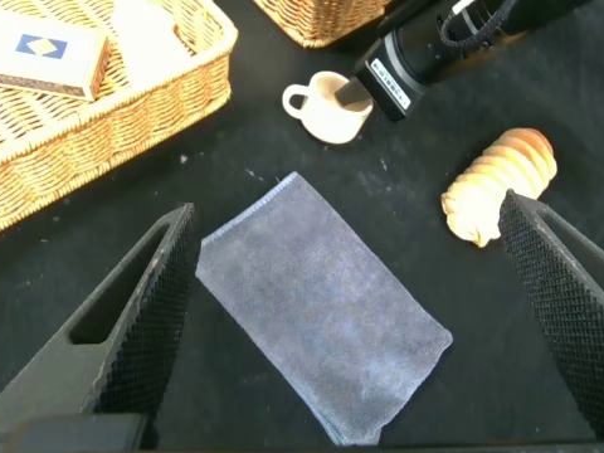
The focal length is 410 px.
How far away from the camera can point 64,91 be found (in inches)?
12.26

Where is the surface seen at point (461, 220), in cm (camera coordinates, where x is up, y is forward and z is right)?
(0.5, 34.3, 13.6)

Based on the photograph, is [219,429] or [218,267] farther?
[218,267]

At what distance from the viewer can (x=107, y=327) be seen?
81mm

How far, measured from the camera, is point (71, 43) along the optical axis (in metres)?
0.32

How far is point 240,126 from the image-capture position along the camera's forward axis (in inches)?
14.01

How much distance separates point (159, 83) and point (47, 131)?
7.6cm

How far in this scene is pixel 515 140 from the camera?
1.240 ft

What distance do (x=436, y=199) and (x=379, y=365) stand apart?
164 mm

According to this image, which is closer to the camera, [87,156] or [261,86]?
[87,156]

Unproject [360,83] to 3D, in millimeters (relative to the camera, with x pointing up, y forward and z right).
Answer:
(108, 305, 44)

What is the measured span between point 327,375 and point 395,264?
0.11 meters

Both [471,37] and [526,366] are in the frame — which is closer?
[471,37]

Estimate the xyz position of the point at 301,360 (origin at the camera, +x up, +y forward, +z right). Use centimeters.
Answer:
(-9.0, 27.5, 0.0)

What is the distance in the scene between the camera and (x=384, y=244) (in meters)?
0.33

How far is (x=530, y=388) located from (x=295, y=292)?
19.6cm

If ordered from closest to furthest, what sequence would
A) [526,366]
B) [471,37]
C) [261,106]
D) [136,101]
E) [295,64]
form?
[471,37]
[136,101]
[526,366]
[261,106]
[295,64]

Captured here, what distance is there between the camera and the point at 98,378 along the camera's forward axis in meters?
0.07

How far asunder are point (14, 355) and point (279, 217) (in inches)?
7.55

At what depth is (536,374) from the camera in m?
0.31

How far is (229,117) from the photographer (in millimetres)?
357

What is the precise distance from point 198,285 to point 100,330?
8.52 inches

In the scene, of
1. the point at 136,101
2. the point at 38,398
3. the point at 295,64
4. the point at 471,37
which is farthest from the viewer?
the point at 295,64
